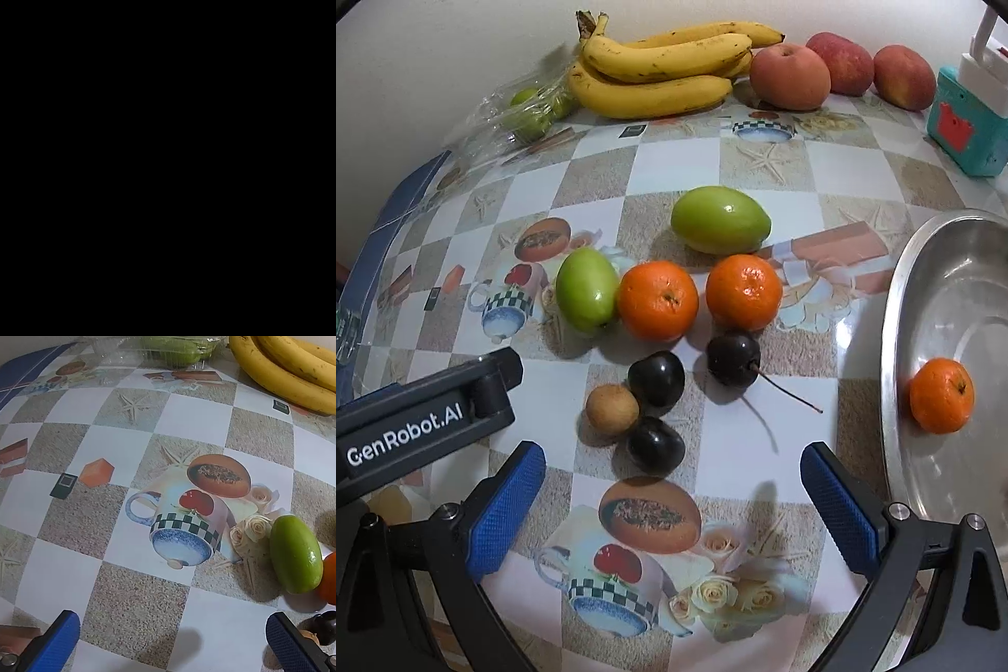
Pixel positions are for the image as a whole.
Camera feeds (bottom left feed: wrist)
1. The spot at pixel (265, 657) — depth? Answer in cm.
about 11.9 cm
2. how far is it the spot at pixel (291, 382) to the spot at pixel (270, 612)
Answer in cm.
about 24.6 cm
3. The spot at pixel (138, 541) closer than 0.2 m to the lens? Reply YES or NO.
YES
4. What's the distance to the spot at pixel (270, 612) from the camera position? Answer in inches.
about 5.3 in
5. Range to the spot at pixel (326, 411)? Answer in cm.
about 21.0 cm
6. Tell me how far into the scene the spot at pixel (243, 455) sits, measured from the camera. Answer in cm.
about 19.0 cm
